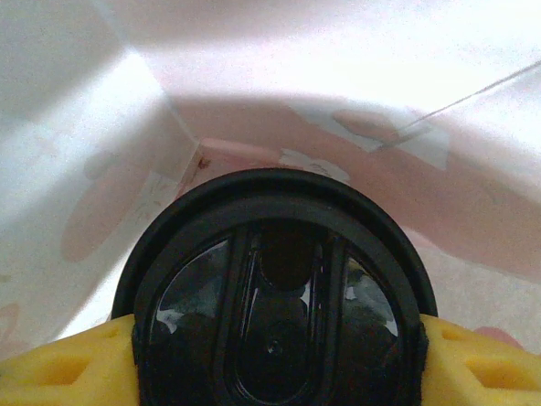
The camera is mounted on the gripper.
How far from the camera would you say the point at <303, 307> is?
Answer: From the lens, the point at <303, 307> is about 8.3 cm away.
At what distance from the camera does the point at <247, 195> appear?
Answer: The camera depth at the point at <247, 195> is 8.6 cm.
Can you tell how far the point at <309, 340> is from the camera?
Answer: The estimated depth of the point at <309, 340> from the camera is 8.2 cm.
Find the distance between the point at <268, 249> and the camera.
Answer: By my estimate, the point at <268, 249> is 8.3 cm from the camera.
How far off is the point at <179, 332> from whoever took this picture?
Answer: Along the camera's viewing axis, the point at <179, 332> is 8.0 cm out.
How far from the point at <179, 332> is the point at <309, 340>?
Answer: The distance from the point at <309, 340> to the point at <179, 332> is 3.0 cm.
